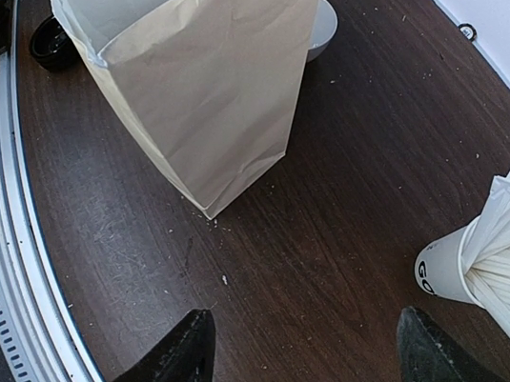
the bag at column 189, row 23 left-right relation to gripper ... left
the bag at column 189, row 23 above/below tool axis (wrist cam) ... up 3.5 inches
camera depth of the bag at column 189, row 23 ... 4.1 inches
